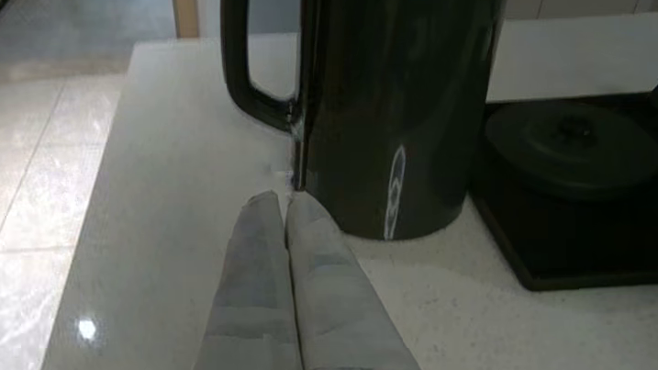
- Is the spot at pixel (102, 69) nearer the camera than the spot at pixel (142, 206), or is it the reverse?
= spot at pixel (142, 206)
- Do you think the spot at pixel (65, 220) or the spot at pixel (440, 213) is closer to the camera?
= spot at pixel (440, 213)
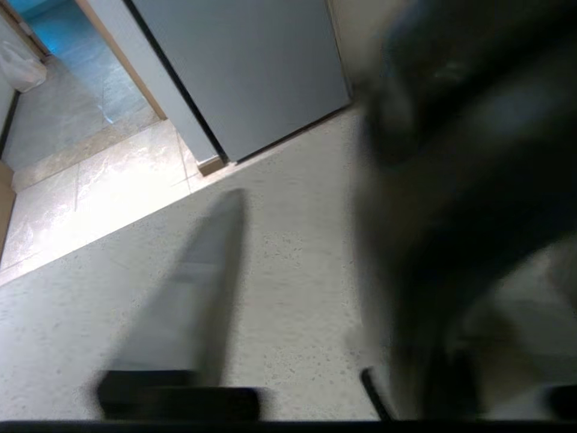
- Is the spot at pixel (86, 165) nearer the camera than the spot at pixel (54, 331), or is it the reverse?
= spot at pixel (54, 331)
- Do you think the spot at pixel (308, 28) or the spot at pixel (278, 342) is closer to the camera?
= spot at pixel (278, 342)
